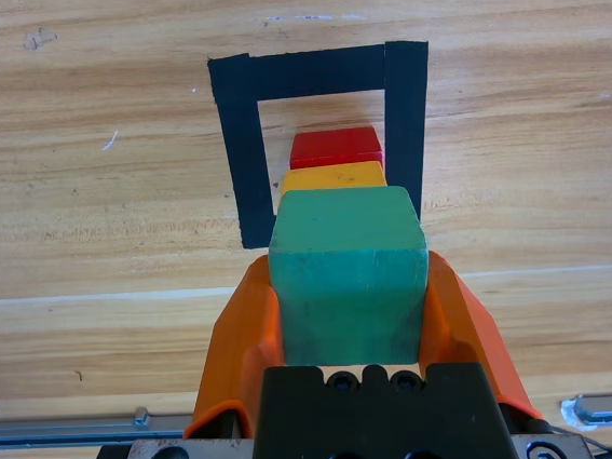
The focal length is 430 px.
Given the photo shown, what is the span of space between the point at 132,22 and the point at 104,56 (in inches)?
0.86

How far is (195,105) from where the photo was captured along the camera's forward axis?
21.3 centimetres

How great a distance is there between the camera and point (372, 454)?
6.3 cm

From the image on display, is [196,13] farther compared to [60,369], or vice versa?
[60,369]

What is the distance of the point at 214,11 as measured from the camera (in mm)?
193

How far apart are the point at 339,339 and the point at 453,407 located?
0.182ft

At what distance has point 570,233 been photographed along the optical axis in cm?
23.7

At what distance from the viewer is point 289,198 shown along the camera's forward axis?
5.53 inches

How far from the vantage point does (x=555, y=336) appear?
0.272 metres

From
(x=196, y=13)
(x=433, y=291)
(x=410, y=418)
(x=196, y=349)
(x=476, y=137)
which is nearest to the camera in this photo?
(x=410, y=418)

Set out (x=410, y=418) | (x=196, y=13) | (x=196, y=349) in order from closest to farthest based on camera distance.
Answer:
(x=410, y=418)
(x=196, y=13)
(x=196, y=349)

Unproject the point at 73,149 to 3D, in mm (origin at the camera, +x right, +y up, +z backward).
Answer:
(-121, 42, -226)

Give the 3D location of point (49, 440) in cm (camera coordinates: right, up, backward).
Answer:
(-19.6, -16.1, -32.1)

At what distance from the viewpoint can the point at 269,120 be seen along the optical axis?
21.4 cm

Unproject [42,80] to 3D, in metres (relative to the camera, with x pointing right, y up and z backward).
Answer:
(-0.127, 0.072, -0.210)

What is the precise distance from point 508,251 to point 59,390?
327 mm

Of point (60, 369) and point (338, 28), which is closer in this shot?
point (338, 28)

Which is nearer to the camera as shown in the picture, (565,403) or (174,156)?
(174,156)

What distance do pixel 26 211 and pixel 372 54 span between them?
20.8cm

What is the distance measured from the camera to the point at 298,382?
76mm

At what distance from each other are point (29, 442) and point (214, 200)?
0.255 m

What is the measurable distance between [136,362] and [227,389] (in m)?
0.242

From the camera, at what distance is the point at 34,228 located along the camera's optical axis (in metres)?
0.250
